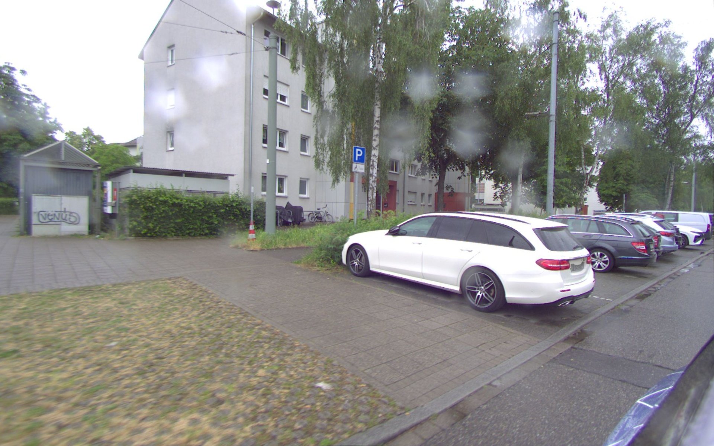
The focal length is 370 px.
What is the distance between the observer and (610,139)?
92.3 ft

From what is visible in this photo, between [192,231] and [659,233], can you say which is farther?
[192,231]

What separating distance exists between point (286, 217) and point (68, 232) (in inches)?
370

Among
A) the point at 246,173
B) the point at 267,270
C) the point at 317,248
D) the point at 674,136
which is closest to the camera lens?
the point at 267,270

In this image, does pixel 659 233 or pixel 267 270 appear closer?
pixel 267 270

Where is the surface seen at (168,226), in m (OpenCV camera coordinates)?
(-6.40, 0.25, 12.82)

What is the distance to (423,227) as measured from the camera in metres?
6.83

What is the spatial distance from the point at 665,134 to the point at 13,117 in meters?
56.0

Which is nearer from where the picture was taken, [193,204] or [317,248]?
[317,248]

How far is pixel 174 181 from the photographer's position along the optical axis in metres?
14.0

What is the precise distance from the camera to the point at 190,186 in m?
14.4

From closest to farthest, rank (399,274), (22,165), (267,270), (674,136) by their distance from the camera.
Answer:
(399,274) → (267,270) → (22,165) → (674,136)

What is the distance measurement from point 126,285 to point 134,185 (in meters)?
8.16

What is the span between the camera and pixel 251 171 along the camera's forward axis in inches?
787

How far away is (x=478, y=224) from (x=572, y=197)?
53070mm

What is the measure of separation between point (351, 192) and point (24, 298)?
19.6 meters

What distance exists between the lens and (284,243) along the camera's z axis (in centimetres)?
1144

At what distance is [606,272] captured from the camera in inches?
366

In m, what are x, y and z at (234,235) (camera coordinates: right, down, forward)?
(-3.89, 0.52, 12.18)

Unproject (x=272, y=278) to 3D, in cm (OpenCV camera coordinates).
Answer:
(-155, 110, 712)

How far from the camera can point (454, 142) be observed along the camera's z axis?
968 inches

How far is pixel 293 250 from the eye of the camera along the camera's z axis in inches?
420

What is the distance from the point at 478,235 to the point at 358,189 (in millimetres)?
18617
